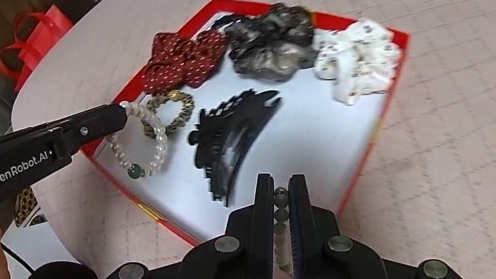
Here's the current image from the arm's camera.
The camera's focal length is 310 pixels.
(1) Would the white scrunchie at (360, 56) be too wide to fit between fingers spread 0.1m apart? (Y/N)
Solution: N
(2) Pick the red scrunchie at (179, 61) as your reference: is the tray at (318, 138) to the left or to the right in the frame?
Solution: Right
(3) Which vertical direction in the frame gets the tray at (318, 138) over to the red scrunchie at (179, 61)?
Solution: Up
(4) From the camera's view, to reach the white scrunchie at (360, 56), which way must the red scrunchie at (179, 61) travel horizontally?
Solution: Right
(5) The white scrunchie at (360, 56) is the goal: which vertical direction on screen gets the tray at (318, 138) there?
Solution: Up
